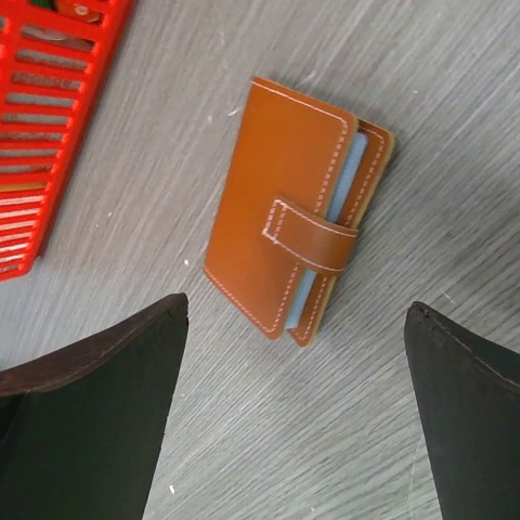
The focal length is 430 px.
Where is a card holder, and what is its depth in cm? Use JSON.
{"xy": [298, 239], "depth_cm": 17.5}
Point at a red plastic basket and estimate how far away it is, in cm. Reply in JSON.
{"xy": [18, 142], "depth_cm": 27.2}
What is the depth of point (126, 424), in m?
0.100
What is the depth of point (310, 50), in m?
0.189
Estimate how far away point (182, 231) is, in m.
0.259
